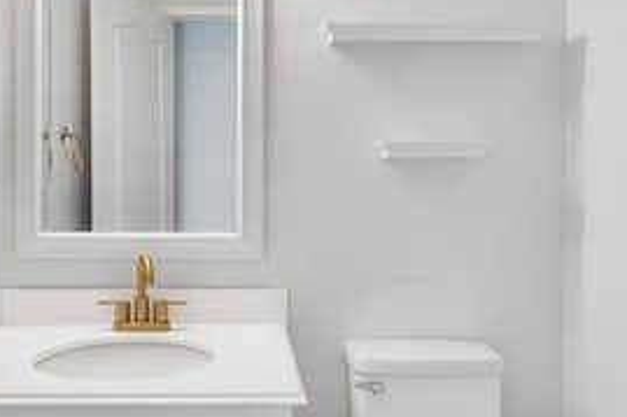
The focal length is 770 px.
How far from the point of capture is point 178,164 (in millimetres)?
2089

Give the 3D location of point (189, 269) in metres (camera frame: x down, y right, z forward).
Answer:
(0.17, -0.35, 2.11)

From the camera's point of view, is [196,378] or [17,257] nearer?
[196,378]

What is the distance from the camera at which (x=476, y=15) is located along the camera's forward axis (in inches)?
85.0

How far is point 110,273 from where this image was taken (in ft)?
6.88

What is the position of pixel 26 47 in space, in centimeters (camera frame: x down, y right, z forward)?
(-44, -79, 203)

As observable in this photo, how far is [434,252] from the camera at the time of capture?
2.17 m

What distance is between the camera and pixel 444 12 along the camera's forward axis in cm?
215

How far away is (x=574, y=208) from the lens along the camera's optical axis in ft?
7.04

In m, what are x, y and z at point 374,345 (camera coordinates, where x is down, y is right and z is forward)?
(0.36, 0.15, 2.07)

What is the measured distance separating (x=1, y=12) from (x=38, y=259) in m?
0.69

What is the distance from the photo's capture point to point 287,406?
1520 millimetres

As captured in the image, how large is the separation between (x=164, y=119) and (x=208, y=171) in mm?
187

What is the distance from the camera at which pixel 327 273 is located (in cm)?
215

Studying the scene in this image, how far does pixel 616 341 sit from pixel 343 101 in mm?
907

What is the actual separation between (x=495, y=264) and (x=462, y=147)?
0.35 m

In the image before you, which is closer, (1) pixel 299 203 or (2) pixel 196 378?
(2) pixel 196 378

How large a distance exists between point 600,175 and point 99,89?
4.36ft

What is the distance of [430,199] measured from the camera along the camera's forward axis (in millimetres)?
2164

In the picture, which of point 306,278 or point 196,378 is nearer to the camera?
point 196,378

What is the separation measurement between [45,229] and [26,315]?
24cm
